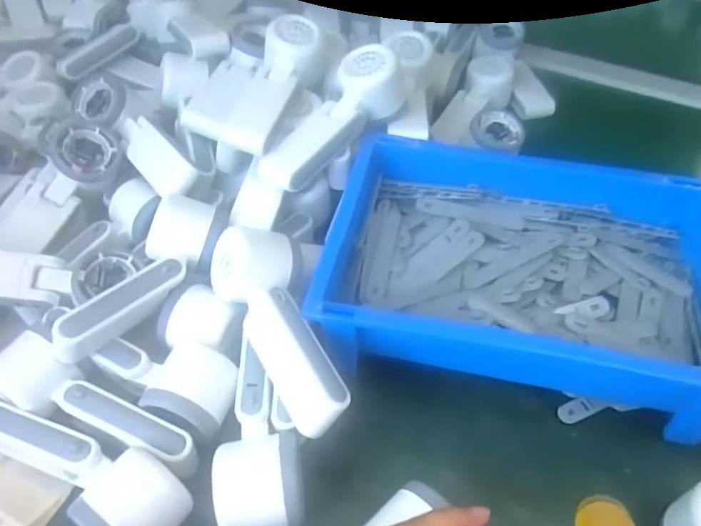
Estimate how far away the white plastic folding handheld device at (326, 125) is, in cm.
50.3
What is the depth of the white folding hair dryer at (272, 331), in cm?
39.3
